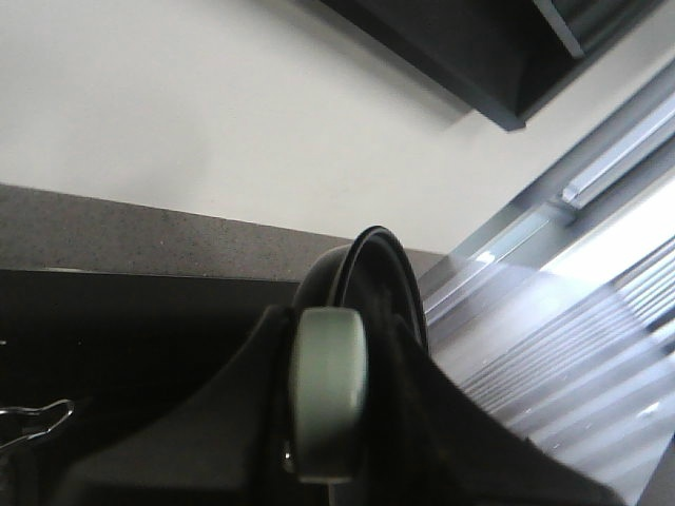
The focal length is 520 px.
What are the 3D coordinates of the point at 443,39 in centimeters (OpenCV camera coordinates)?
(10.4, -18.9, 51.6)

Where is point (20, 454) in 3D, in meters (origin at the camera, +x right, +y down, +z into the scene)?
(-0.170, 0.120, 0.277)

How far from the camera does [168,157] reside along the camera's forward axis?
551 mm

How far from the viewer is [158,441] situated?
0.066 metres

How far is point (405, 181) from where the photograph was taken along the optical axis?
0.819m

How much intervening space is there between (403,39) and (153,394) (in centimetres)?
37.9

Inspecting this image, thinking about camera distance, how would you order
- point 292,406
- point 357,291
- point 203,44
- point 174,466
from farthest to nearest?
point 203,44, point 357,291, point 292,406, point 174,466

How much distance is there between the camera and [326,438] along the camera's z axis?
0.305 ft

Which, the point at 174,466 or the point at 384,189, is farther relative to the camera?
the point at 384,189

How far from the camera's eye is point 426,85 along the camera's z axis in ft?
2.121

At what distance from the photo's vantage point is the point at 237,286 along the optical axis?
1.999 feet

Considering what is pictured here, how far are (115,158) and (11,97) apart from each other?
11.5 cm

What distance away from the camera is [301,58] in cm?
52.1

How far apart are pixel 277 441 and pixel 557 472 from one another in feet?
0.146

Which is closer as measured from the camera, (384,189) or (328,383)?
(328,383)

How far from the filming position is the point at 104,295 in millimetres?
471

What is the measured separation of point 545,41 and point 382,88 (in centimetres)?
21.3

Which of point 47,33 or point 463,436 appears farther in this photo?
point 47,33

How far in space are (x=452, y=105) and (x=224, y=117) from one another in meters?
0.325

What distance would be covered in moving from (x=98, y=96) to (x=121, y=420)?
0.271 meters

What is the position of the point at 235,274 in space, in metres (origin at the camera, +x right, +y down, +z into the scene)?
(-0.124, 0.054, 0.626)

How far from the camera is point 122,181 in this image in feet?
1.810

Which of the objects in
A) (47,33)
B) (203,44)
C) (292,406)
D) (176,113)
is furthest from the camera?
(176,113)
